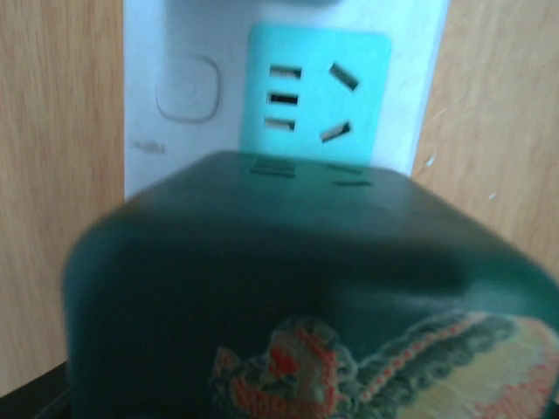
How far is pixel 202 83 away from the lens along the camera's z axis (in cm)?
11.1

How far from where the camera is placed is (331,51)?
104mm

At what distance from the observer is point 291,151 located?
0.371 feet

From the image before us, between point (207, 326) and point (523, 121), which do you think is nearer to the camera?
point (207, 326)

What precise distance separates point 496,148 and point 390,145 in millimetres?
36

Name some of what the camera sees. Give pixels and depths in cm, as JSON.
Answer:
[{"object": "blurred dark green block", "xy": [287, 279], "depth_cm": 4.4}]

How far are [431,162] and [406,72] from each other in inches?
1.23

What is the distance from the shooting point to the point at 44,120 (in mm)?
122

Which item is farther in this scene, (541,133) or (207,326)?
(541,133)

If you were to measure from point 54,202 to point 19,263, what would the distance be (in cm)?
3.3

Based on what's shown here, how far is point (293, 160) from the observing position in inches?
4.35

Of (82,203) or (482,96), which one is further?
(82,203)

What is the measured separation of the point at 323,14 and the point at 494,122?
0.065 m

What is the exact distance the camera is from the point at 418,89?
108 millimetres

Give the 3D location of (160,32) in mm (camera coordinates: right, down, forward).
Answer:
(-37, -56, 108)

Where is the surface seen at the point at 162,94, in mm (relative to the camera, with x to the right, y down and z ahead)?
(-38, -37, 113)

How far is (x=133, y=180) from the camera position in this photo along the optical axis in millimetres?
124

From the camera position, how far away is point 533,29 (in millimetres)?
103
